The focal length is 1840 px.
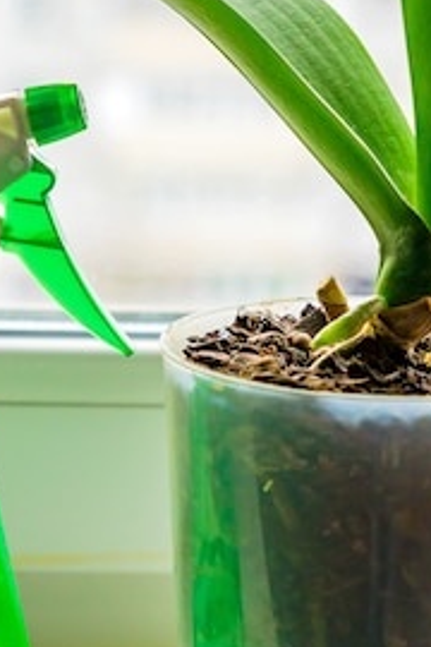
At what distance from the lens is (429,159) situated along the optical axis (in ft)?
1.78

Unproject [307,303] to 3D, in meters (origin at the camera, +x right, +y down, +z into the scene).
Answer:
(0.03, -0.01, 0.62)

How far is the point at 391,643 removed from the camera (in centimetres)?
52

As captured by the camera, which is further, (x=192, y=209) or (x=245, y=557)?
(x=192, y=209)

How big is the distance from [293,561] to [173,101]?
286mm

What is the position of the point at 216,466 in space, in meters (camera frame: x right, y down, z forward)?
(0.00, 0.04, 0.53)

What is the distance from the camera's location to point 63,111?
521mm

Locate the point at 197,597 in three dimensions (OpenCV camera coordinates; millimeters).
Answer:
(-5, 82, 556)

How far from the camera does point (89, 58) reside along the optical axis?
2.46ft

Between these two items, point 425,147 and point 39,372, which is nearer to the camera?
point 425,147

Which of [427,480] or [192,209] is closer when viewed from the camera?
[427,480]

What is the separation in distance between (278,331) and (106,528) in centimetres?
18

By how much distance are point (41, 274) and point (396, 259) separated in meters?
0.11

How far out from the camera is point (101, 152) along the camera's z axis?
0.76m

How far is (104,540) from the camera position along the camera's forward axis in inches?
29.0

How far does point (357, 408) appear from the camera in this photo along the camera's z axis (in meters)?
0.50

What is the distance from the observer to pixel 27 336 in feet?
2.43

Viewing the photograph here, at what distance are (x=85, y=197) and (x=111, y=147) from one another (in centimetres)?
2

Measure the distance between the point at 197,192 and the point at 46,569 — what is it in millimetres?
166

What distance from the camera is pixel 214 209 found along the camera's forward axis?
765mm

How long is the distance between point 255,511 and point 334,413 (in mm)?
39
